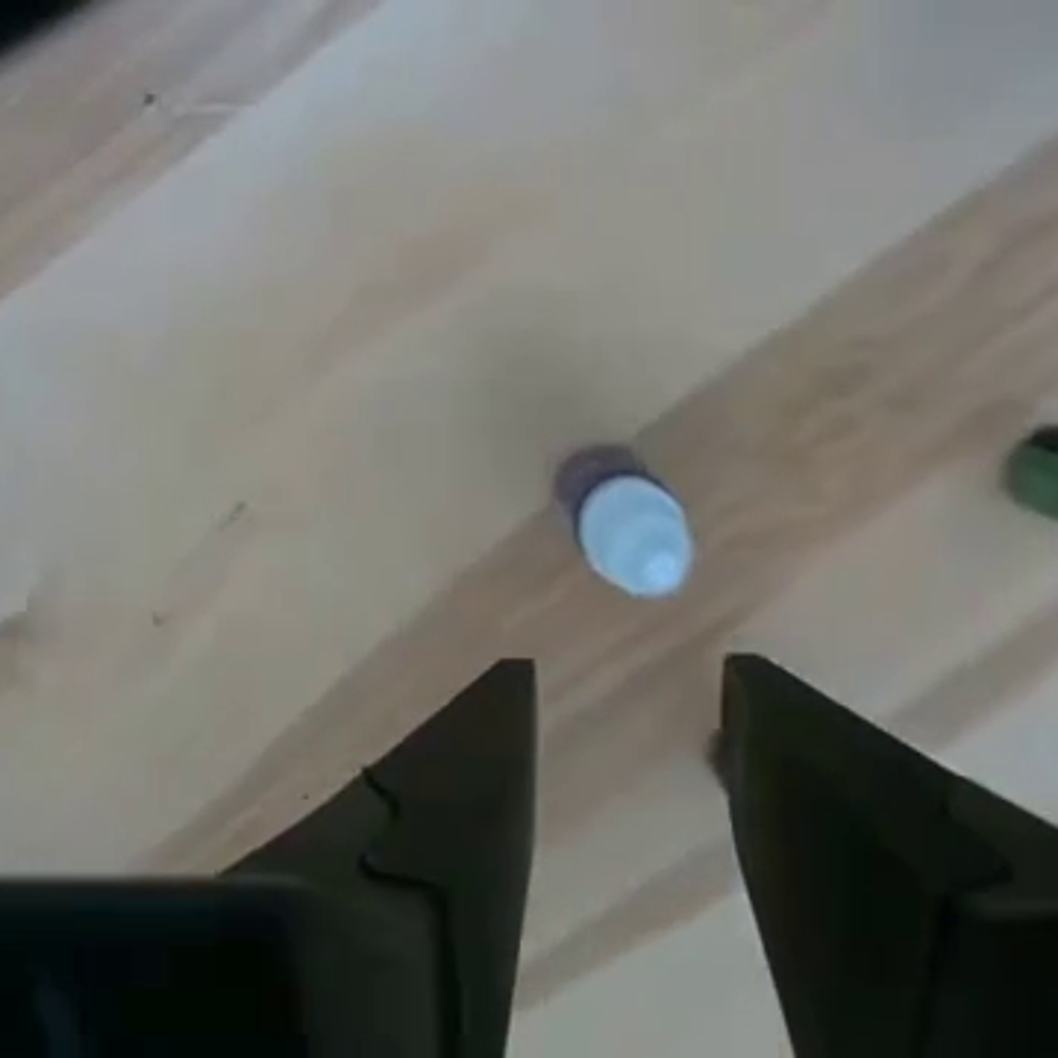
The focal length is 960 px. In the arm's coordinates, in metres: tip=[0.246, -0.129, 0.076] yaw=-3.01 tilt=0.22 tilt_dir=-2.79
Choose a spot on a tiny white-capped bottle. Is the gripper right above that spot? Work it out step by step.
Tiny white-capped bottle: pixel (624, 509)
Spot straight below the gripper: (513, 512)
Error right in the image: about 0.012 m
Error up in the image: about 0.009 m
Image right, in the arm's axes = (cos(yaw), sin(yaw)) = (cos(-3.01), sin(-3.01)) = (-0.991, -0.131)
Image up, in the arm's axes = (-sin(yaw), cos(yaw)) = (0.131, -0.991)
Move = error right * image right + error up * image up = 0.012 * (-0.991, -0.131) + 0.009 * (0.131, -0.991) = (-0.011, -0.010) m
New position = tip + move = (0.246, -0.129) + (-0.011, -0.010) = (0.235, -0.139) m
Distance to move = sqrt((-0.011)^2 + (-0.010)^2) = 0.015 m
Lined up (within 0.02 m)? 0.015 < 0.02, so yes
